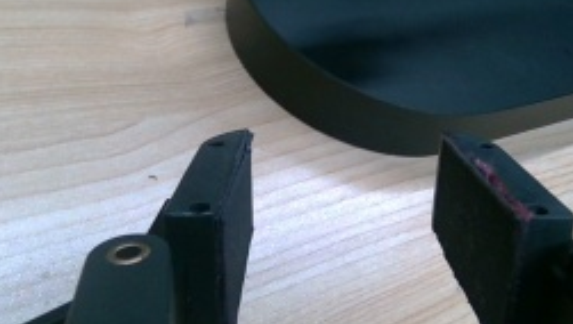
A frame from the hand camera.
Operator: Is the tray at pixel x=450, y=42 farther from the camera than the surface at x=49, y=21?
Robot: Yes
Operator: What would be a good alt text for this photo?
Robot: Two black gripper fingers are open over a pale wood-grain surface, with a dark rounded object behind them.
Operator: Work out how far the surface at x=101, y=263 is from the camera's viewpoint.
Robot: 66 mm
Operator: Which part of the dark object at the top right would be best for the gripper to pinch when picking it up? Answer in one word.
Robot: Rim
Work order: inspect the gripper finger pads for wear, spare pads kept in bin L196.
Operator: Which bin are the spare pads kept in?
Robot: Bin L196
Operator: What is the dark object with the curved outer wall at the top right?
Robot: It looks like a shallow tray with rounded ends.
